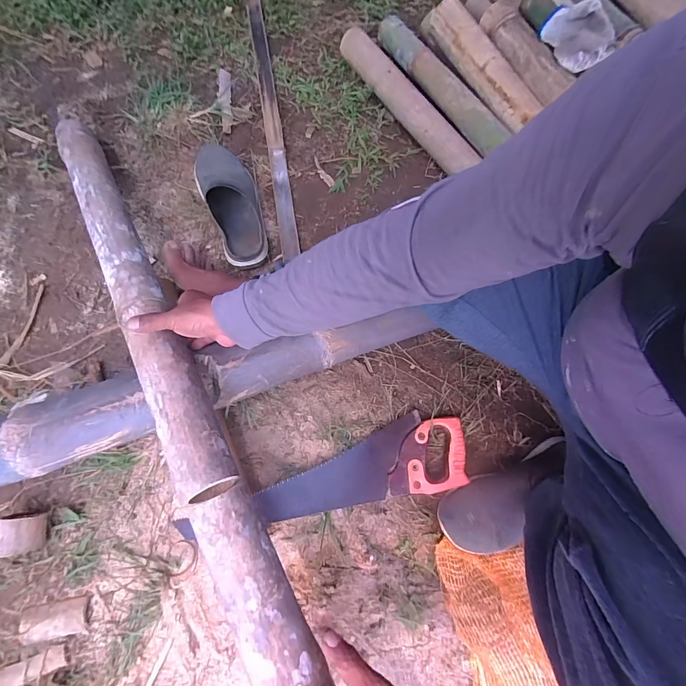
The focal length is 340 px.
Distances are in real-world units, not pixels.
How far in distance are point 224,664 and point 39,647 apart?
0.30 metres

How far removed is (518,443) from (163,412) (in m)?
0.57

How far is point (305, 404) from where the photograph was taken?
2.020 ft

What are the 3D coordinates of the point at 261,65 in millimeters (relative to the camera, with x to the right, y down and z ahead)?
(-198, -670, 817)

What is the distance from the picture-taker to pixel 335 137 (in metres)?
0.77

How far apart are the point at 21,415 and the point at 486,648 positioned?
708 millimetres

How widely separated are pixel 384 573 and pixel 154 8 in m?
1.39

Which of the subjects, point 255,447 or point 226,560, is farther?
point 255,447

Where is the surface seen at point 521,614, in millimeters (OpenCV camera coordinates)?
(259, 396, 508)

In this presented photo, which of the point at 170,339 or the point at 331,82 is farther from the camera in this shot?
the point at 331,82

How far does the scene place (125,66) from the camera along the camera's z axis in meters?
0.83

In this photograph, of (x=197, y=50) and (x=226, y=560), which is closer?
(x=226, y=560)

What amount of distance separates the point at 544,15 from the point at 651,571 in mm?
937

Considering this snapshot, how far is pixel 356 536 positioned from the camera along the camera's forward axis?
0.55m

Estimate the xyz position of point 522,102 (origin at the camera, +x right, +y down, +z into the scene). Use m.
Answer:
(0.353, -0.474, 0.673)

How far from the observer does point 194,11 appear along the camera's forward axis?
2.902ft

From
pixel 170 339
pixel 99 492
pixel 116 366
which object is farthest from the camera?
pixel 116 366

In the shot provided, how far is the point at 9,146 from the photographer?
0.74 metres

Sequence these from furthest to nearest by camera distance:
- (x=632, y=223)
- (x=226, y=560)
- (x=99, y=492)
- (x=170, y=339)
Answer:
(x=99, y=492)
(x=170, y=339)
(x=226, y=560)
(x=632, y=223)

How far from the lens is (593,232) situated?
0.21 m

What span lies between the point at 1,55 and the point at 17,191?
0.42m

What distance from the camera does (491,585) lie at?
52.5 cm

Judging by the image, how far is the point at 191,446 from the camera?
1.290ft
